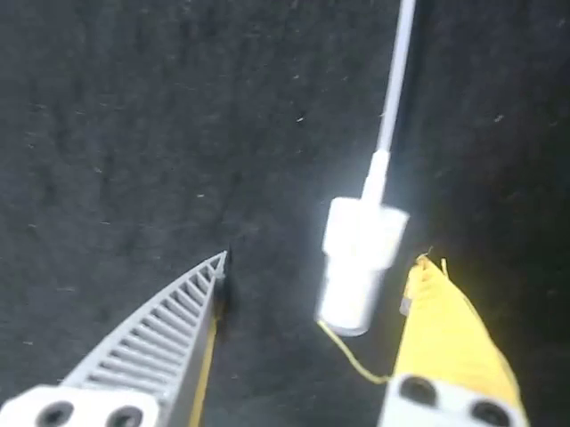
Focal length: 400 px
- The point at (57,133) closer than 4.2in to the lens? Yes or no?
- No.
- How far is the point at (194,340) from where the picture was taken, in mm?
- Around 92mm.
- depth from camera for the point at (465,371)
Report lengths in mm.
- Around 82mm.
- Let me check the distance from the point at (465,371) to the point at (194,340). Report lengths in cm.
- Around 5.8cm.
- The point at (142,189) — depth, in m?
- Around 0.157m.
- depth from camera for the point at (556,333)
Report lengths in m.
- Around 0.122m.
